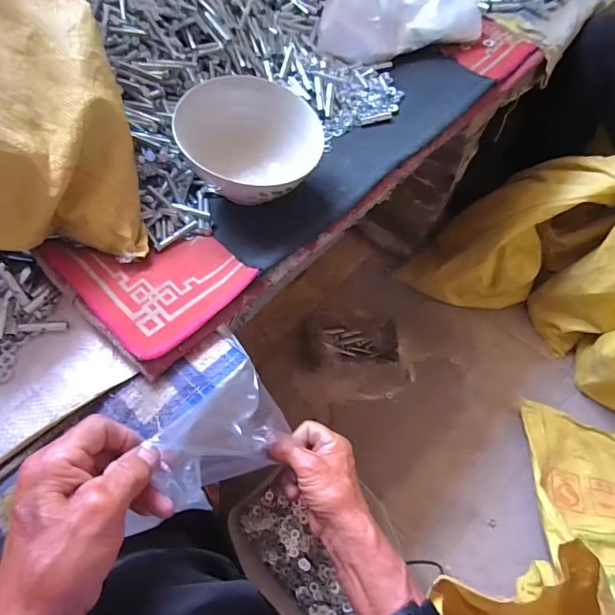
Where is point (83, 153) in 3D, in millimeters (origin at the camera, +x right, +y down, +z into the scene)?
(-206, -140, 391)

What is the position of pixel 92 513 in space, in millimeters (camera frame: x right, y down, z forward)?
(-119, 114, 219)

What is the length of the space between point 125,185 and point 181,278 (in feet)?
0.348

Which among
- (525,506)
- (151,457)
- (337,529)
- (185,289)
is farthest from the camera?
(525,506)

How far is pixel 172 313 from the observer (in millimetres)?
398

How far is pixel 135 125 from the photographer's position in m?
0.487

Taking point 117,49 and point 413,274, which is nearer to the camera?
point 117,49

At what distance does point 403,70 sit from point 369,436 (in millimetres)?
635

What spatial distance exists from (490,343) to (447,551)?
0.484 metres

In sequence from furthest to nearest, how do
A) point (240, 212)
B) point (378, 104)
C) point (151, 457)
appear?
point (378, 104), point (240, 212), point (151, 457)

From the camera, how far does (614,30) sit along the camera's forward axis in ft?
2.634

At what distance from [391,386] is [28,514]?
0.721 m

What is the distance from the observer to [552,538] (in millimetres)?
679

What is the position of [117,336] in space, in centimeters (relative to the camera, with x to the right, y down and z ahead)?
(-17.6, 2.8, 37.9)

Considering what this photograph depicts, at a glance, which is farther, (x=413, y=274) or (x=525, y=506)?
(x=413, y=274)

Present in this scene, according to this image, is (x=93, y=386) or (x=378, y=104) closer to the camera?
(x=93, y=386)

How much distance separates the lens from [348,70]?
620mm

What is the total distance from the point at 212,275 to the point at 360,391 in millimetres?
509

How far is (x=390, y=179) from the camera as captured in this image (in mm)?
546

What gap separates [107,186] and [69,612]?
1.144 feet

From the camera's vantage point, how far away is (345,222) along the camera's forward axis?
0.503 metres

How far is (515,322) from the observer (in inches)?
40.12

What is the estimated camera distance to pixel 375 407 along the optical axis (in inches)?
33.31
